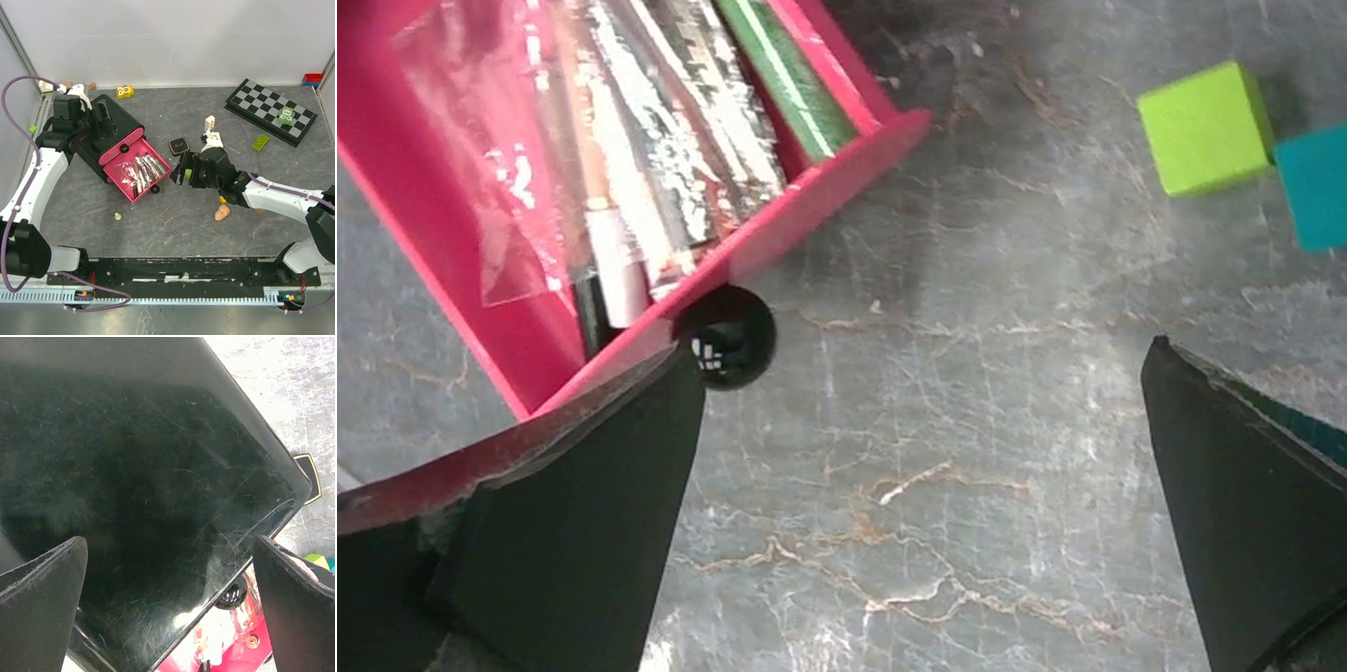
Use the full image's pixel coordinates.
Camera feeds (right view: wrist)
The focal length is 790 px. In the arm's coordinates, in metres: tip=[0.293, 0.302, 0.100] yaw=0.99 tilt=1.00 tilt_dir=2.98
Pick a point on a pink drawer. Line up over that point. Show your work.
Pink drawer: pixel (840, 169)
Where the gripper would land: (1090, 328)
Gap right in the image ≈ -0.033 m
Gap up in the image ≈ 0.041 m
Image right, in the arm's axes = (cos(yaw), sin(yaw)) = (cos(0.99), sin(0.99)) = (0.549, 0.836)
Image up, in the arm's axes = (-sin(yaw), cos(yaw)) = (-0.836, 0.549)
Move = gap right × image right + gap up × image up = -0.033 × (0.549, 0.836) + 0.041 × (-0.836, 0.549) = (-0.052, -0.005) m
Goal = tip + move = (0.293, 0.302) + (-0.052, -0.005) = (0.241, 0.297) m
Distance to move = √((-0.052)² + (-0.005)²) = 0.052 m
Already lined up (within 0.02 m)? 0.052 ≥ 0.02, so no
